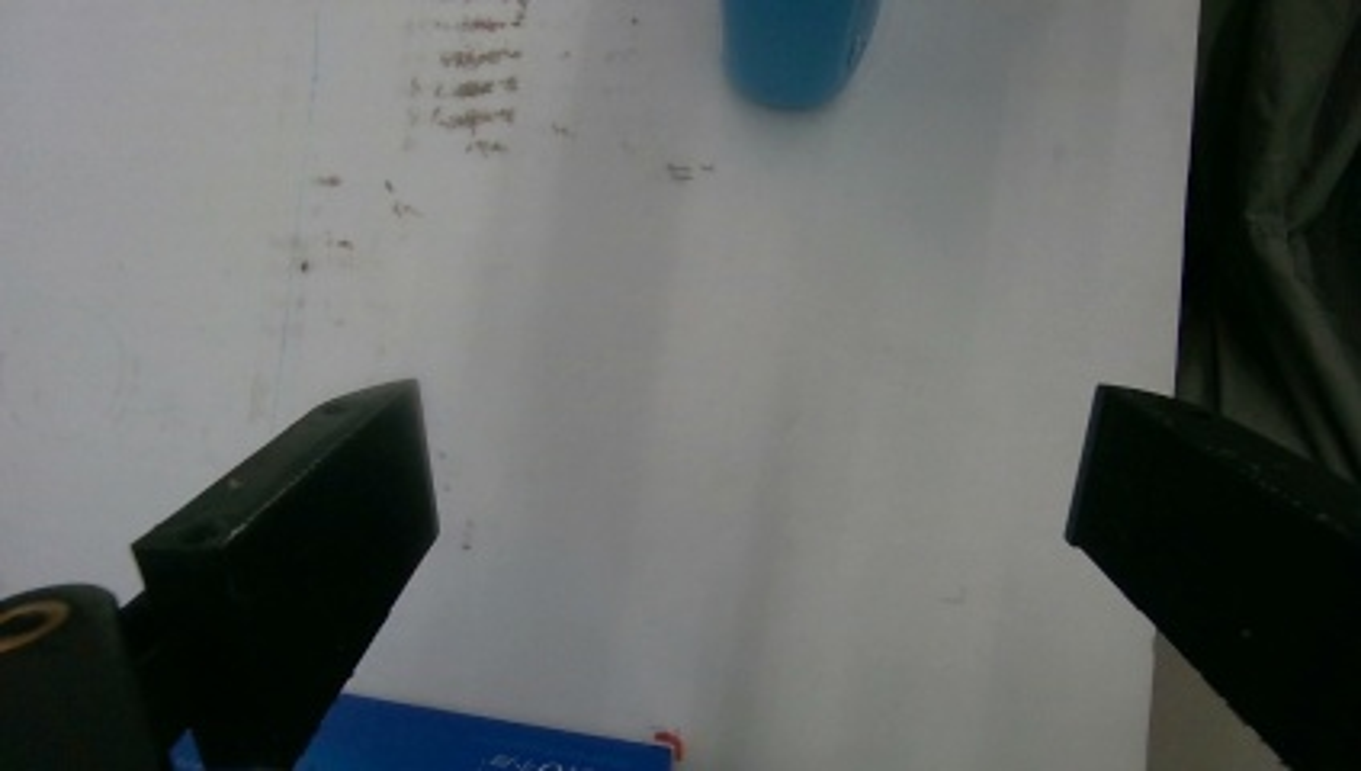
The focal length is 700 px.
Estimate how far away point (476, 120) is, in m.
0.244
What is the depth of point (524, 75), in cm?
24.4
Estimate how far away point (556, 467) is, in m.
0.234
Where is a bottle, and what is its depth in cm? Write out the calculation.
Pixel: (797, 49)
Edge pixels: (727, 56), (861, 56)
Span in pixels = 861 - 727 = 134 px
Physical span ≈ 4.1 cm
Depth = focal length · physical span / span in pixels = 700 · 4.1 / 134 = 21.4 cm
